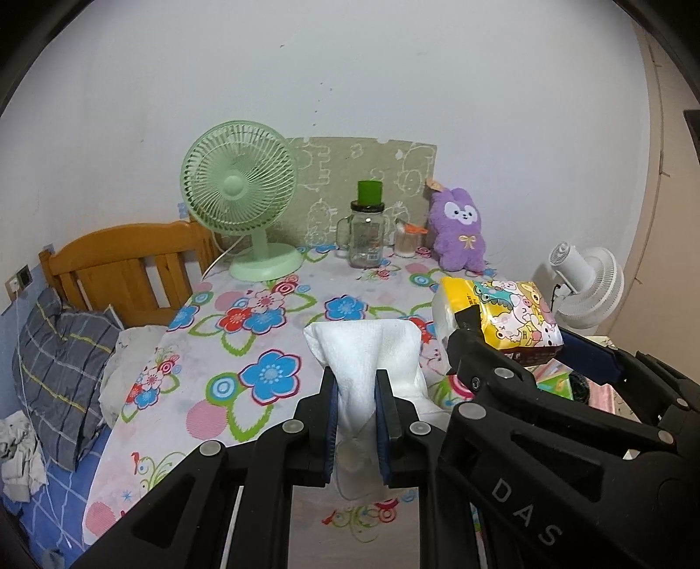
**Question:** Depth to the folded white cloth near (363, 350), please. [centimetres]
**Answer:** 11.1cm.

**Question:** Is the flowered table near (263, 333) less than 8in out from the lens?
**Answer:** No.

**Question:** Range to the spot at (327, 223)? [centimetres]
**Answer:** 66.0cm.

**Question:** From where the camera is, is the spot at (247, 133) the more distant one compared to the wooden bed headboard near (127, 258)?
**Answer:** No.

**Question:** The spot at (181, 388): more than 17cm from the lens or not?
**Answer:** Yes.

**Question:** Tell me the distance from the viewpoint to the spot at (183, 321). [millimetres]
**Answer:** 411mm.

